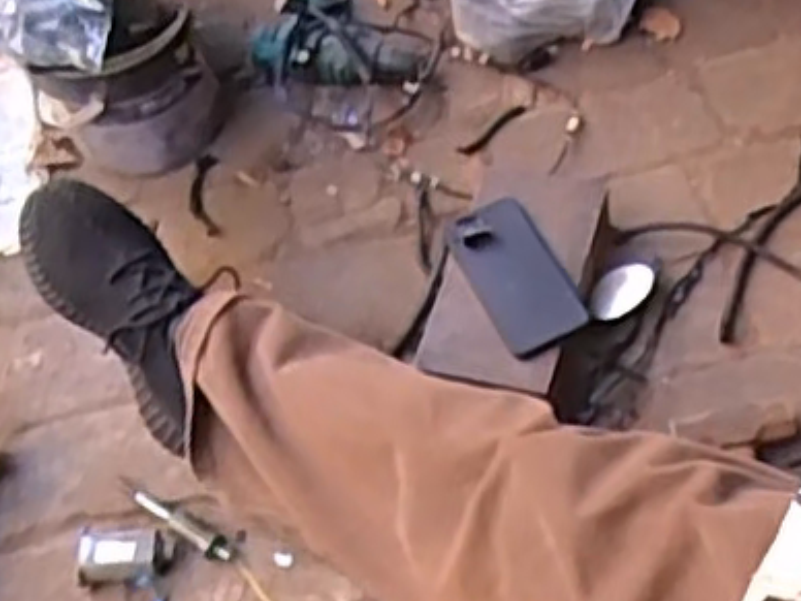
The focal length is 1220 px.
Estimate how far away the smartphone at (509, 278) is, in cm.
103.4
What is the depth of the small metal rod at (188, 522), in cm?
98.5
